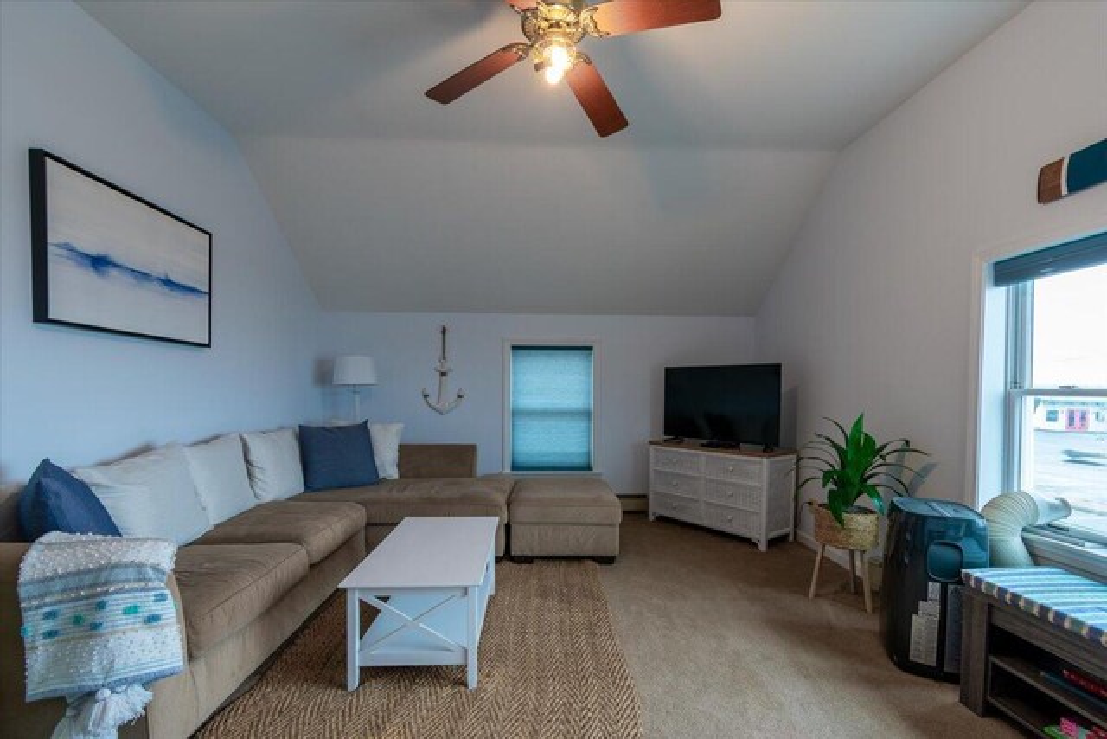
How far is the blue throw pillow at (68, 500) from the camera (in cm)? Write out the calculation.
Endpoints: (18, 529), (119, 529)
True size ~ 32.0 cm
Size in the image = 119 - 18 = 101 px
Focal length ~ 480 px
Distance = focal length * true size / size in the image = 480 * 32.0 / 101 = 152.1 cm
